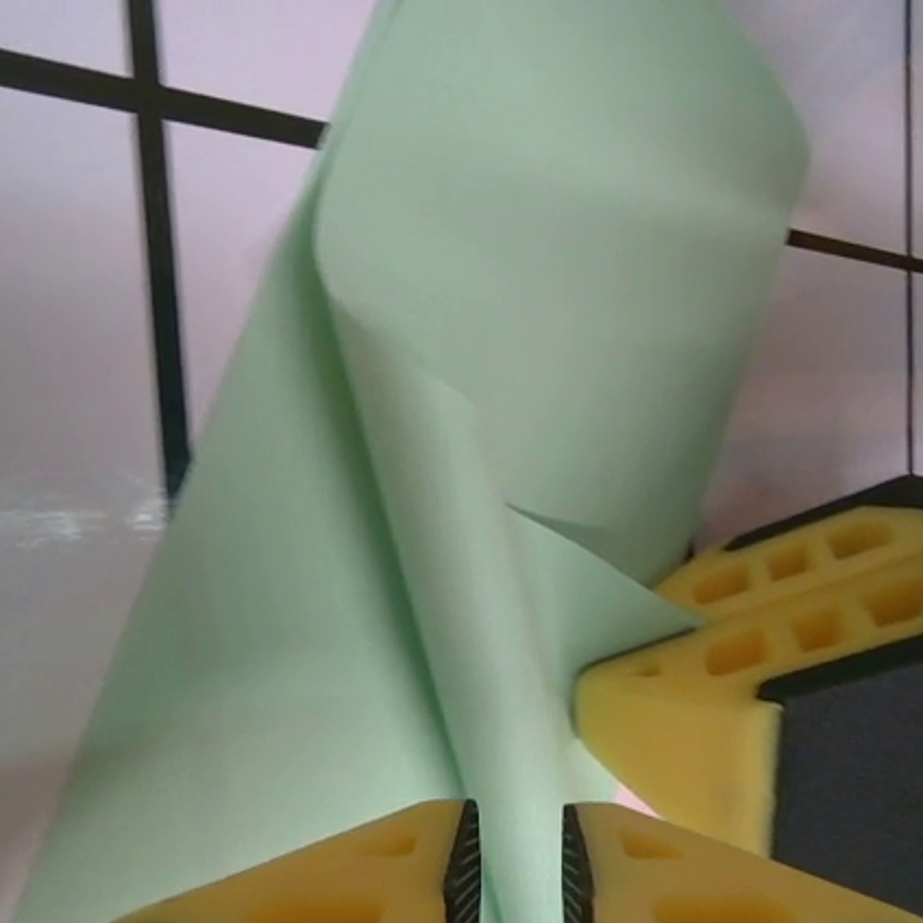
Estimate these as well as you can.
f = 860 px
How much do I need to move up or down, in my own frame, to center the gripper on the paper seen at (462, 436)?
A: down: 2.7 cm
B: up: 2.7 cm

B

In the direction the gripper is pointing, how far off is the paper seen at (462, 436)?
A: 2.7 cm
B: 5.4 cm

B

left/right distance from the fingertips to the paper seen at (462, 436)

left: 0.9 cm

